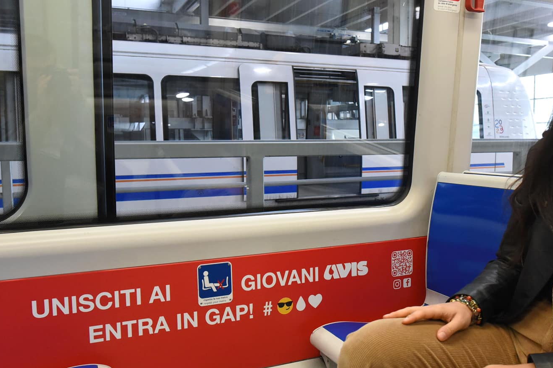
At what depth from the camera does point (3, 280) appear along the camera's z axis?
153 centimetres

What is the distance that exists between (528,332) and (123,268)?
3.72ft

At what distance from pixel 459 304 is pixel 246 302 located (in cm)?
78

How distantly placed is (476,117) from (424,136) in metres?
4.73

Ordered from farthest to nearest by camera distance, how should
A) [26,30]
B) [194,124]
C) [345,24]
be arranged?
[194,124] > [345,24] > [26,30]

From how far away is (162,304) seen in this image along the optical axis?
1.69 m

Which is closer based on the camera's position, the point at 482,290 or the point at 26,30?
the point at 482,290

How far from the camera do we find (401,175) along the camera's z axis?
6.91ft

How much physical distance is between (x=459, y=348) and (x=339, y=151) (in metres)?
1.19

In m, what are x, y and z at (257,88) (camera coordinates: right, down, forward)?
(-0.09, -0.50, 2.81)

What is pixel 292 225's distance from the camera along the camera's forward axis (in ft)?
6.02

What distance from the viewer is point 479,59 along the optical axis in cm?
208

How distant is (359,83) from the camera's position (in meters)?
3.60

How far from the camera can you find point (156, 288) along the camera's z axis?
168 centimetres

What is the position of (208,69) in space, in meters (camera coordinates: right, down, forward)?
(-0.34, -0.58, 2.75)

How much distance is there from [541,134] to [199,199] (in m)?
1.09

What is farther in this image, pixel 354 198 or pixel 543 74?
pixel 543 74

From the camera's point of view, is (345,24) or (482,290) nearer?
(482,290)

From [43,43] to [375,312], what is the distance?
145 centimetres

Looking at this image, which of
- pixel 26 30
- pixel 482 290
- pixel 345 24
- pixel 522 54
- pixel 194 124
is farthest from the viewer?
pixel 522 54

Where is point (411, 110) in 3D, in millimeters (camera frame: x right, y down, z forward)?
(526, -286, 2051)

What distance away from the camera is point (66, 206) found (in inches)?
65.4

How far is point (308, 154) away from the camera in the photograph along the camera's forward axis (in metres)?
2.33
